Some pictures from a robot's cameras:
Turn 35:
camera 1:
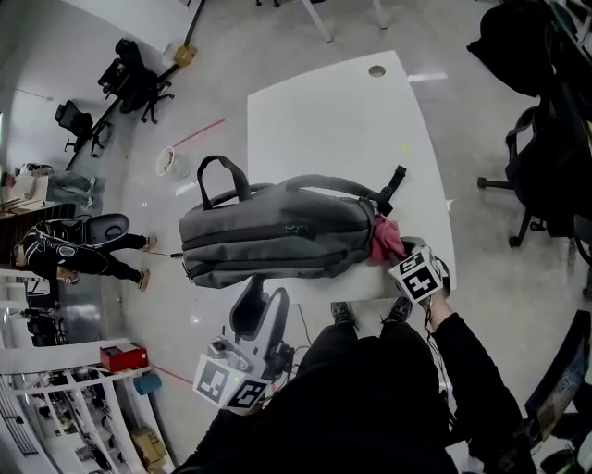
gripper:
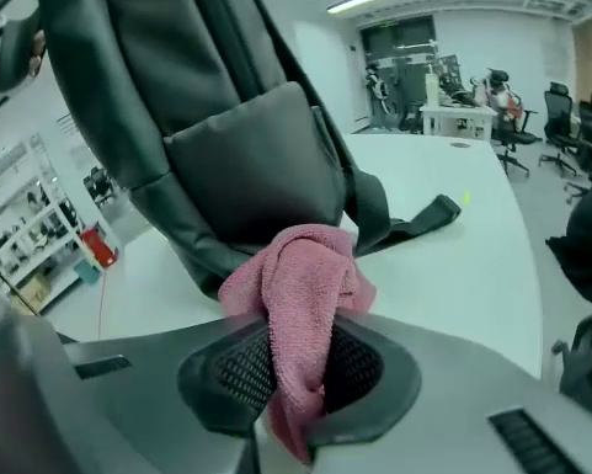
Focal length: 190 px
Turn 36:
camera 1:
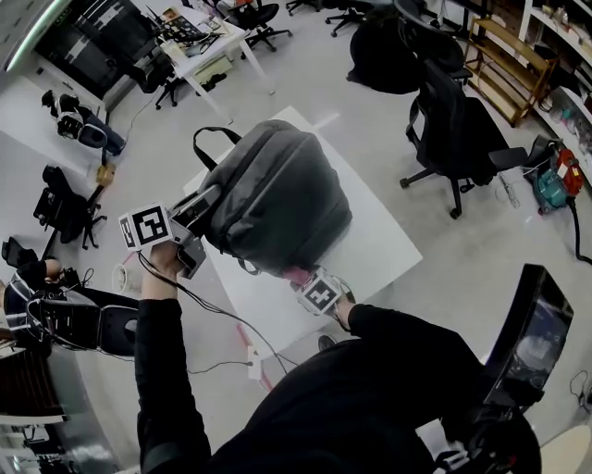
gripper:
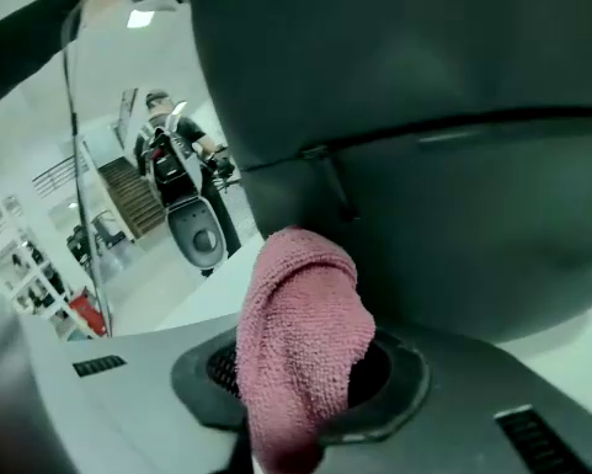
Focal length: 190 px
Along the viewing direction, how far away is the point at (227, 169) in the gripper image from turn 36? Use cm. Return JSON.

{"estimate_cm": 409.3}

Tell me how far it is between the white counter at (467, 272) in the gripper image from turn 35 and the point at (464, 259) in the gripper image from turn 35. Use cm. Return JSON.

{"estimate_cm": 1.9}

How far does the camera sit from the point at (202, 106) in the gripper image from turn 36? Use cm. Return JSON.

{"estimate_cm": 351.6}

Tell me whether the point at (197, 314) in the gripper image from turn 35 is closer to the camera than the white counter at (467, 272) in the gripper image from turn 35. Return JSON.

{"estimate": false}

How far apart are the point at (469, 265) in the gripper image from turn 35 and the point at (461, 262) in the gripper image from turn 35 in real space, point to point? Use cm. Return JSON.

{"estimate_cm": 1.0}

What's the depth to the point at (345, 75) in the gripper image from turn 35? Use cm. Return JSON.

{"estimate_cm": 313.4}

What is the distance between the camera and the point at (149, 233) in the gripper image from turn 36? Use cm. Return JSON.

{"estimate_cm": 384.8}

